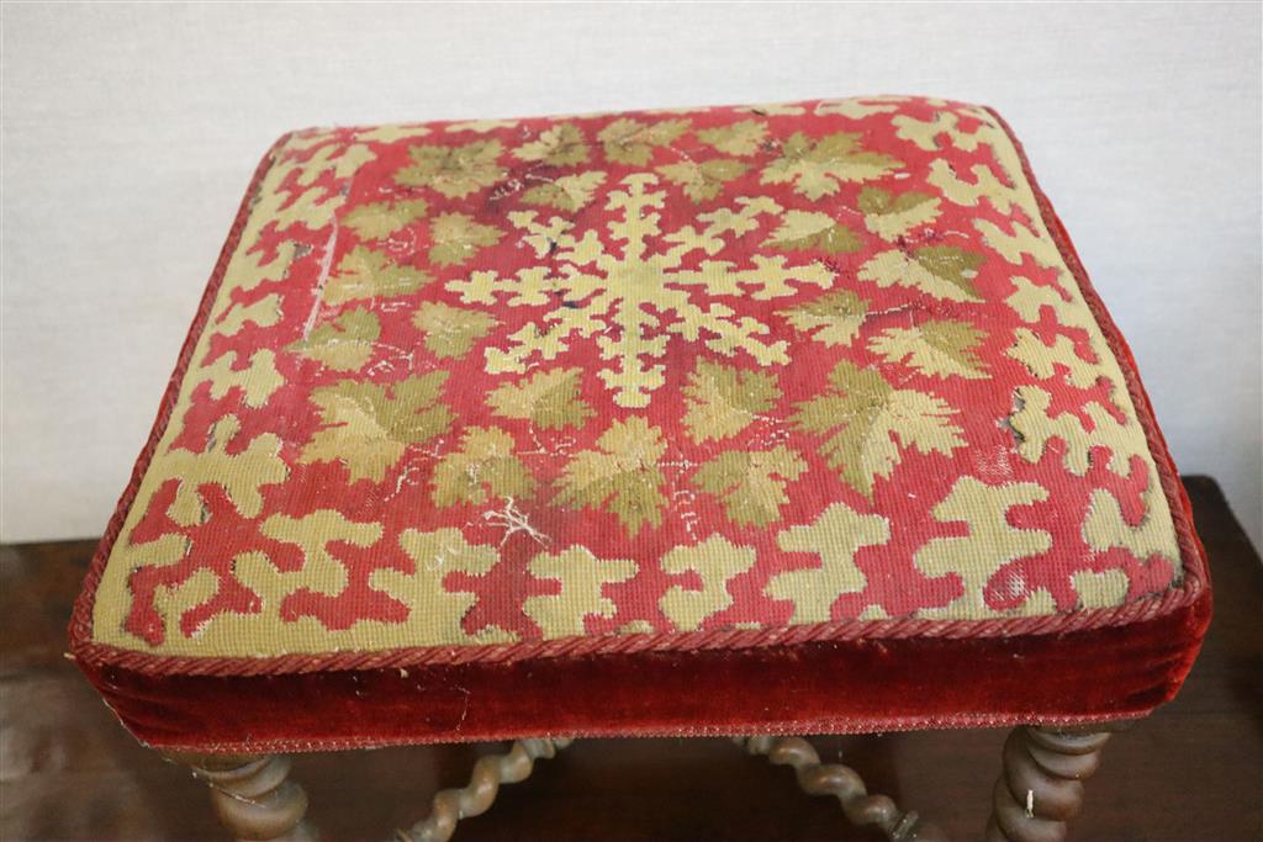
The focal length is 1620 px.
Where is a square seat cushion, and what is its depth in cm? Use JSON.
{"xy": [645, 441], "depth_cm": 70.1}
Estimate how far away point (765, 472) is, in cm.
68.6
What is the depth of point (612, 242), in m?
0.807
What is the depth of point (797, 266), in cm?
78.1
